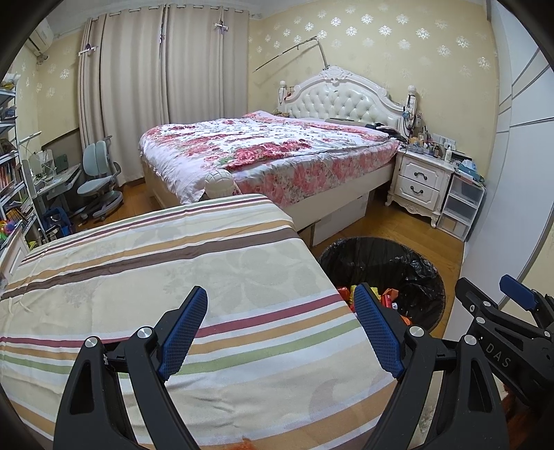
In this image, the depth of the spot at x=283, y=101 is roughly 2.61 m.
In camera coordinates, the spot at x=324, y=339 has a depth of 0.20 m.
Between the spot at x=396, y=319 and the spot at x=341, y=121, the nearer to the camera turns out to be the spot at x=396, y=319.
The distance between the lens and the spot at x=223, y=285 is 0.25 m.
